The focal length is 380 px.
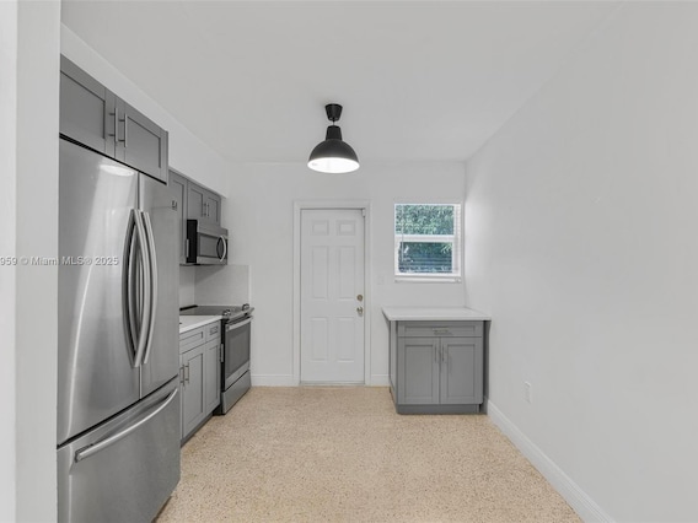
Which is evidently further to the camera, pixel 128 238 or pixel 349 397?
pixel 349 397

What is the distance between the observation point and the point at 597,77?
1.89 m

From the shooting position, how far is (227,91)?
2.63m

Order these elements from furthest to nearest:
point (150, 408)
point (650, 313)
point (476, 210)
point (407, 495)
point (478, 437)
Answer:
point (476, 210) → point (478, 437) → point (407, 495) → point (150, 408) → point (650, 313)

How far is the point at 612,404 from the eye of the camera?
1772mm

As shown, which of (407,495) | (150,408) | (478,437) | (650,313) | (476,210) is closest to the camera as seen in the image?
(650,313)

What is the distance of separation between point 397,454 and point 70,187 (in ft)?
8.31

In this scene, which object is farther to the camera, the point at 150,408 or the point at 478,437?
the point at 478,437

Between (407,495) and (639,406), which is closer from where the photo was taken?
(639,406)

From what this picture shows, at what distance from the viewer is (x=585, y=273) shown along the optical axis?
1982 millimetres

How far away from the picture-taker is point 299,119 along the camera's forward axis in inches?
123

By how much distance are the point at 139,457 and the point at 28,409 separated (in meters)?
0.90

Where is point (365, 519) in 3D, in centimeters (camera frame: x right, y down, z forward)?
(9, 138, 203)

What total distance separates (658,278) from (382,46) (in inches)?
67.5

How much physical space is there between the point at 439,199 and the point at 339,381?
238 centimetres

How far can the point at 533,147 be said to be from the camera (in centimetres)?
261

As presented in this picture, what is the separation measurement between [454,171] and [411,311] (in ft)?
5.57

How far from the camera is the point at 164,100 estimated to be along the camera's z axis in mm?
2750

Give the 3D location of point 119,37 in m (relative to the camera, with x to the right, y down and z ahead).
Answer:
(-1.20, -1.17, 2.00)

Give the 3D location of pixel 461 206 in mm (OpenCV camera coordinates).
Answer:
(1290, -626, 4343)

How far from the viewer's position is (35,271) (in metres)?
1.06

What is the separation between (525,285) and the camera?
8.95 feet

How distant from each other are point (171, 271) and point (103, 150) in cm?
69
